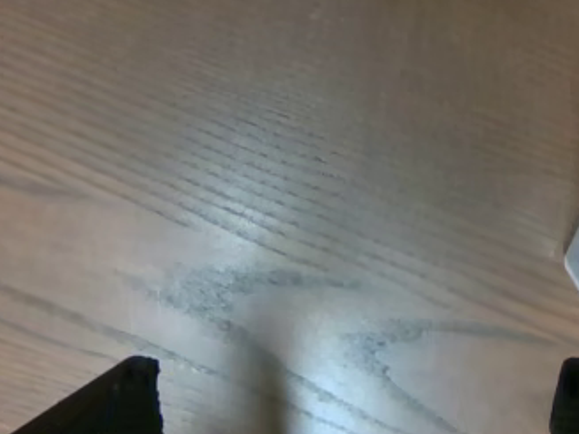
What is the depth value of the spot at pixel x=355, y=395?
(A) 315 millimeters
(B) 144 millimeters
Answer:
A
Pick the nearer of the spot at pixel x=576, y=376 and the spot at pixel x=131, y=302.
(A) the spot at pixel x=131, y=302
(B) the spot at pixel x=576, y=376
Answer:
B
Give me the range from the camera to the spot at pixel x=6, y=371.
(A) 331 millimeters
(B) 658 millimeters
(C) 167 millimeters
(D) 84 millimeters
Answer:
A
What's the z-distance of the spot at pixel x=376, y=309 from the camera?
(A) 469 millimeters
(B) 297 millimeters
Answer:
B
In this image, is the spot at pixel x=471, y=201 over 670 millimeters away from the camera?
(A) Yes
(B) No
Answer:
B
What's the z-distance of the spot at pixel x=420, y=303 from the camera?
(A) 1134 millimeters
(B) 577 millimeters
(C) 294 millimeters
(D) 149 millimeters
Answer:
C
